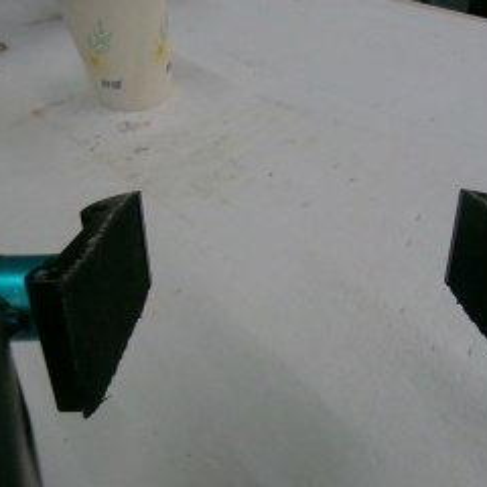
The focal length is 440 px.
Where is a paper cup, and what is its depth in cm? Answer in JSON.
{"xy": [118, 27], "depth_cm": 26.0}
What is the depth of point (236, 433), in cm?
14.7
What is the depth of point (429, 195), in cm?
23.1
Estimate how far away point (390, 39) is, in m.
0.381
